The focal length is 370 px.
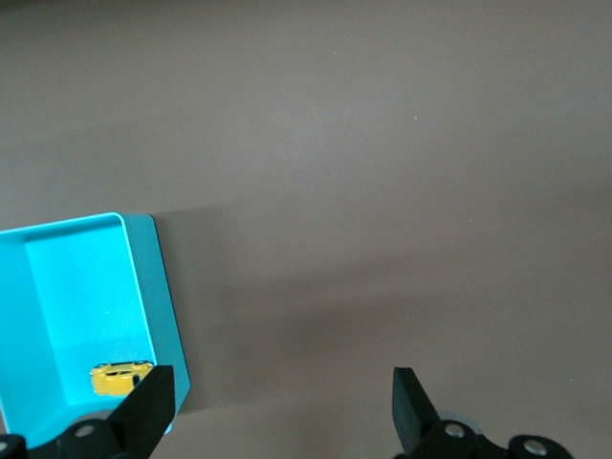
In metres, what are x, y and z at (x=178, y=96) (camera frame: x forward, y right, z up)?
(0.556, -0.197, 0.207)

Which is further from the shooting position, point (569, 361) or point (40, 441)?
point (569, 361)

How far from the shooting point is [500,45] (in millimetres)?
522

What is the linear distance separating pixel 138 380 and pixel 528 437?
1.979 ft

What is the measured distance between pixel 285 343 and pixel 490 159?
1.384ft

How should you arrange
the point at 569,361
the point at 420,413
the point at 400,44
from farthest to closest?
the point at 569,361 > the point at 400,44 > the point at 420,413

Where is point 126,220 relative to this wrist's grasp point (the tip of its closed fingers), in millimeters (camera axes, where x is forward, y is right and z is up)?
(332, -235, 80)

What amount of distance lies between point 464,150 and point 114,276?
576mm

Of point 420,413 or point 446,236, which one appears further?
point 446,236

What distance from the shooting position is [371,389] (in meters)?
0.598

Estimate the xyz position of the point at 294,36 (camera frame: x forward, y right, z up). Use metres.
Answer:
(0.536, -0.022, 0.286)

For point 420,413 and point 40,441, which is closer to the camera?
point 420,413

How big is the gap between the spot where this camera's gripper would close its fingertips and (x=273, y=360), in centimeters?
46.2

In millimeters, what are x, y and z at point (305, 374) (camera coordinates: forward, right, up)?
(601, -6, -229)

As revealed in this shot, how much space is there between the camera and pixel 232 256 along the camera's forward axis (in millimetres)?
583

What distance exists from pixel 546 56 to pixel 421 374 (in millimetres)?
506

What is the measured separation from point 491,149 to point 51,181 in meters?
0.681

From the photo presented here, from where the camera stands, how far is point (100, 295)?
23.46 inches

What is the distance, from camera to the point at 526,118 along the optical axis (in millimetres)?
533

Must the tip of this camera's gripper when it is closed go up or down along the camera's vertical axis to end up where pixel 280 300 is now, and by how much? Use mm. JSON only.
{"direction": "down", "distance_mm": 44}

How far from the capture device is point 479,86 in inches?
20.89

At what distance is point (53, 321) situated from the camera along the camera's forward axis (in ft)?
1.983

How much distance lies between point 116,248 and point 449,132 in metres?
0.543

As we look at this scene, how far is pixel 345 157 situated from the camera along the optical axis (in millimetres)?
554

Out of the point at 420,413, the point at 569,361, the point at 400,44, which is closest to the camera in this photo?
the point at 420,413

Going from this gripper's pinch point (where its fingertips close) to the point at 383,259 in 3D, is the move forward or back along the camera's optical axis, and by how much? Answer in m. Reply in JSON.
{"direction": "forward", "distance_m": 0.406}

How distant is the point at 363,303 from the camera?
580 mm
